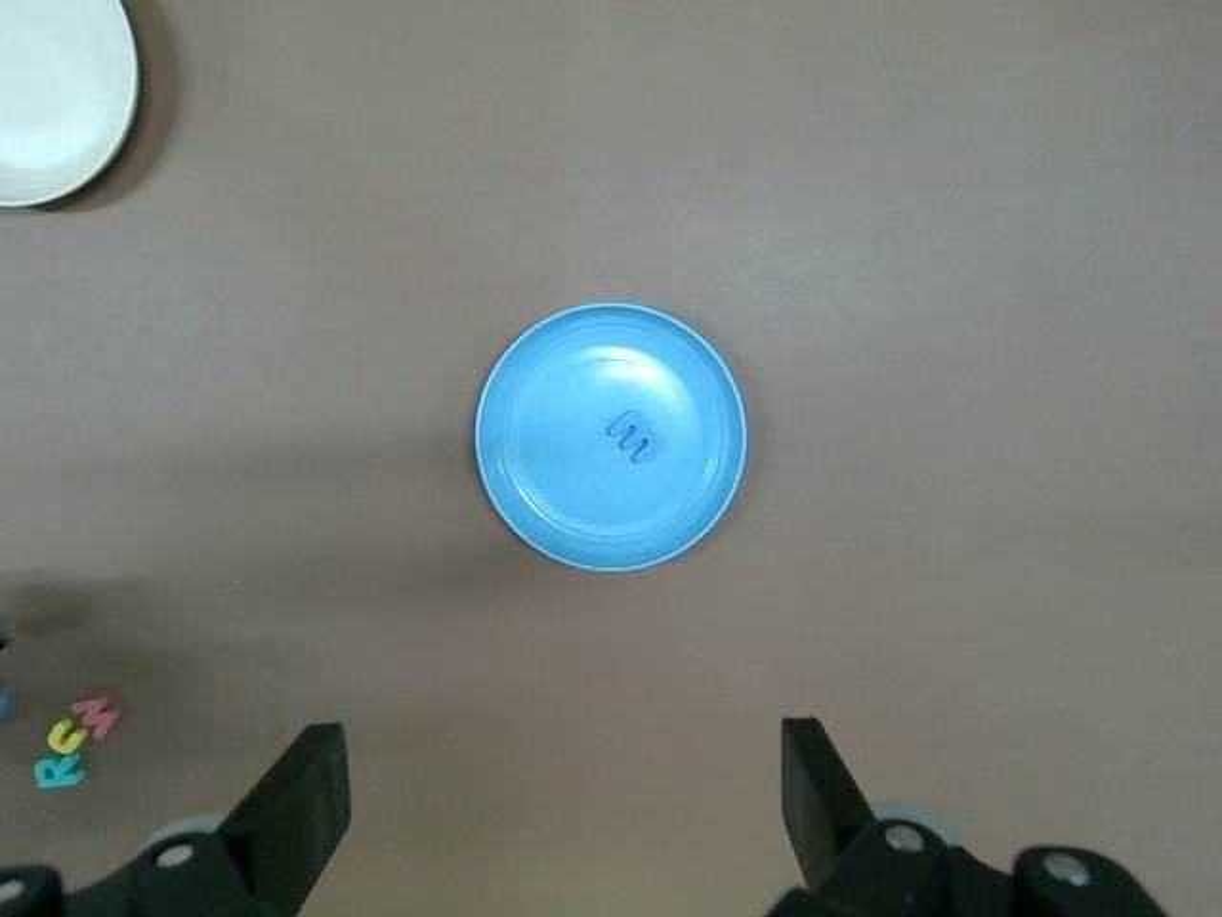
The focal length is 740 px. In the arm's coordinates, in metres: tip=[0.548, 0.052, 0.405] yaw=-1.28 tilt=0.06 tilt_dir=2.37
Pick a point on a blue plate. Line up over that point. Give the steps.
Blue plate: at (556, 480)
Spot straight below the gripper: (621, 464)
Error right in the picture ≈ -0.050 m
Error up in the picture ≈ -0.011 m
Picture right, in the arm's axes = (cos(yaw), sin(yaw)) = (cos(-1.28), sin(-1.28)) = (0.287, -0.958)
Picture up, in the arm's axes = (-sin(yaw), cos(yaw)) = (0.958, 0.287)
Move = error right * picture right + error up * picture up = -0.050 * (0.287, -0.958) + (-0.011) * (0.958, 0.287) = (-0.025, 0.045) m
Target = tip + move = (0.548, 0.052) + (-0.025, 0.045) = (0.523, 0.097) m
Length of the move = sqrt((-0.025)^2 + 0.045^2) = 0.051 m
Lined up already (within 0.02 m)? 0.051 >= 0.02, so no
